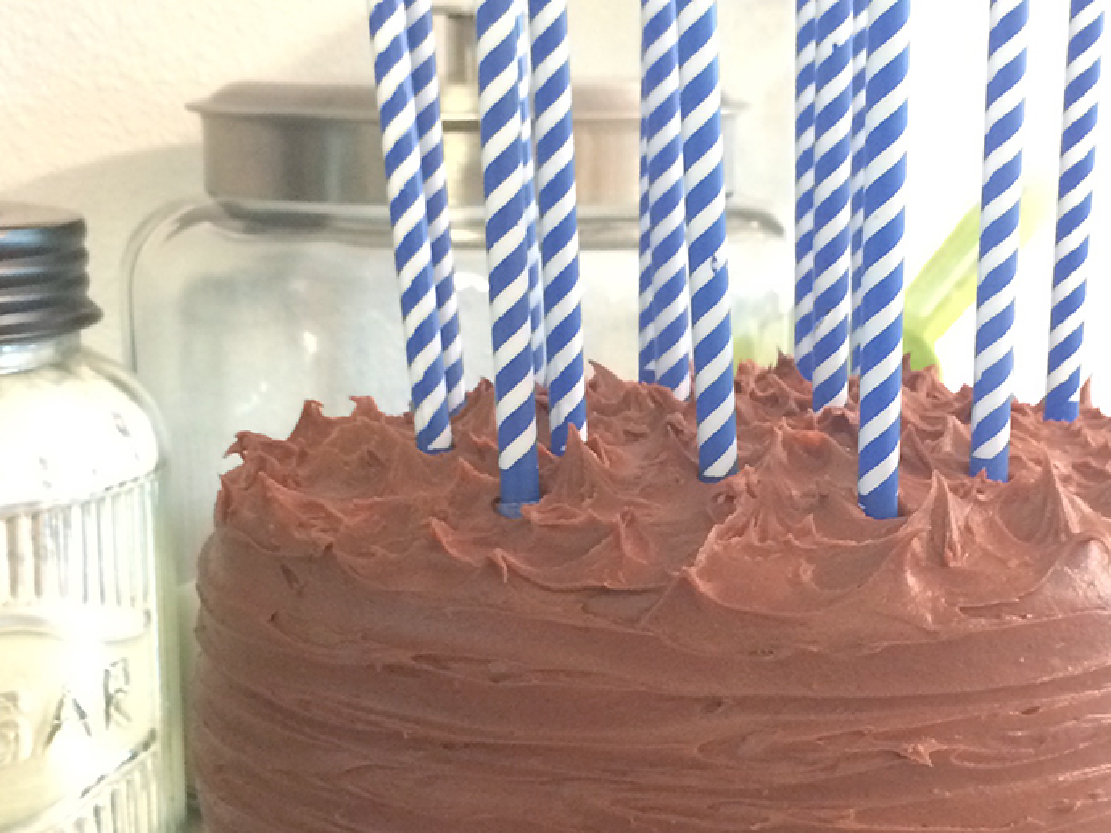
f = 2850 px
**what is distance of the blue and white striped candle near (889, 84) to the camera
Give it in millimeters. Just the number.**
536

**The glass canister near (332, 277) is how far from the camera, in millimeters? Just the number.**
841

